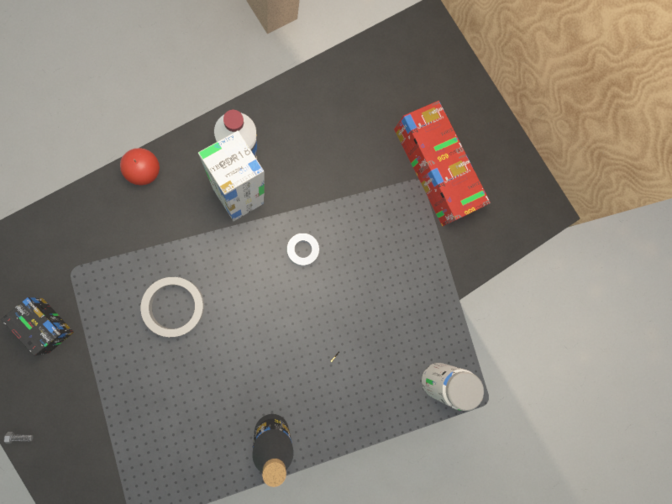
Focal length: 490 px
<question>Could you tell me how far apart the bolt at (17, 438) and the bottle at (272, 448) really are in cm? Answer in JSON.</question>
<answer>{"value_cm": 43.5}</answer>
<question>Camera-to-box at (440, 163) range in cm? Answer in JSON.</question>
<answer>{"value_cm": 88.9}</answer>
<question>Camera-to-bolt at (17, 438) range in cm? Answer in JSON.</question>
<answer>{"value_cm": 78.7}</answer>
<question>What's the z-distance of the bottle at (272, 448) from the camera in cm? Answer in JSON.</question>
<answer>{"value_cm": 68.5}</answer>
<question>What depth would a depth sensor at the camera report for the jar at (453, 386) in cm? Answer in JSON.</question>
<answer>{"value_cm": 77.6}</answer>
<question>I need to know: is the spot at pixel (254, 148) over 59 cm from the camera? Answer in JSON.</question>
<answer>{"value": true}</answer>
